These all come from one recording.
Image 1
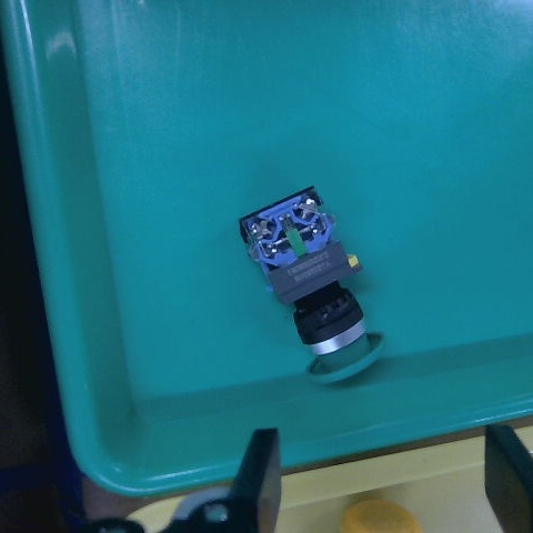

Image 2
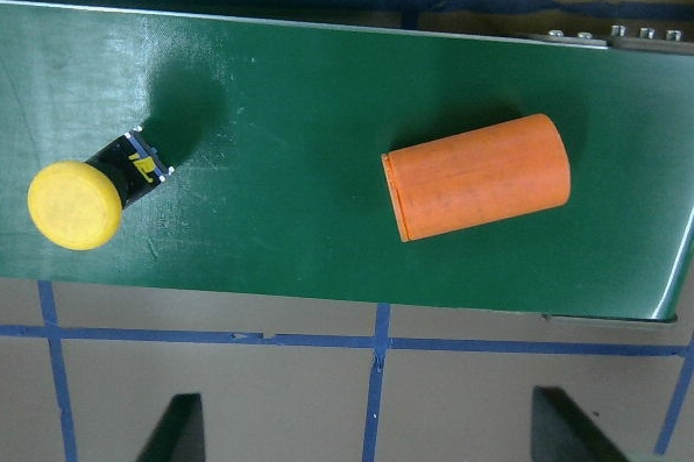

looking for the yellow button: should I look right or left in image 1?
right
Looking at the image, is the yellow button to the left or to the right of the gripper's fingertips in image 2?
left
